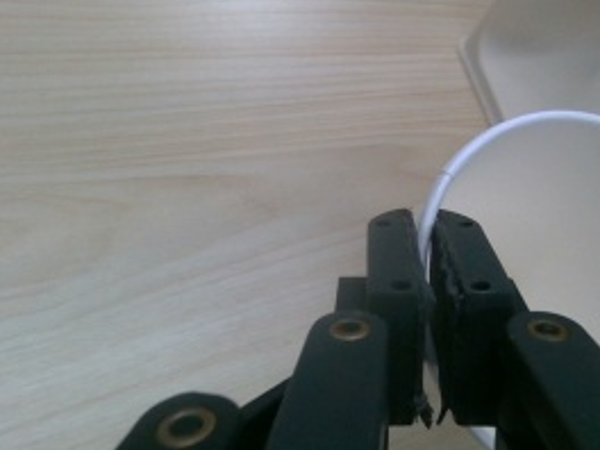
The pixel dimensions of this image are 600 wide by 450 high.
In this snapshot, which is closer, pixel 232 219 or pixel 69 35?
pixel 232 219

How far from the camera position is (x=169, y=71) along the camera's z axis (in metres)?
0.22

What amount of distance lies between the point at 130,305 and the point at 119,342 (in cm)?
1.2

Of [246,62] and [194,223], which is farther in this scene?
[246,62]

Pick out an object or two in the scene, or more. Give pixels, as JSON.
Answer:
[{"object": "cup", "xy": [598, 278]}]

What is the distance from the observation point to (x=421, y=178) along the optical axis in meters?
0.22

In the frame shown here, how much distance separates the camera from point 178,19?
9.18 inches

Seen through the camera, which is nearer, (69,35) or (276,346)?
(276,346)

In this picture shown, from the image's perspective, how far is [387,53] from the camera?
253mm

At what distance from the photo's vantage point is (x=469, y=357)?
0.249 feet

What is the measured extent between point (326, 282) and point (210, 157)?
0.07 metres

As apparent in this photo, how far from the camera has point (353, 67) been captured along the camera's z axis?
24.4cm

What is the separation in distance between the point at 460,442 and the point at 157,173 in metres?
0.15

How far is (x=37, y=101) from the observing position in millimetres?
200

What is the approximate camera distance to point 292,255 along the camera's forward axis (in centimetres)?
19.2

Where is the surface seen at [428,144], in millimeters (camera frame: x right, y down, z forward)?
(62, -39, 232)

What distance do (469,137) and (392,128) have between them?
0.139ft

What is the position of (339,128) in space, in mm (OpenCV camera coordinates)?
(19, -44, 224)
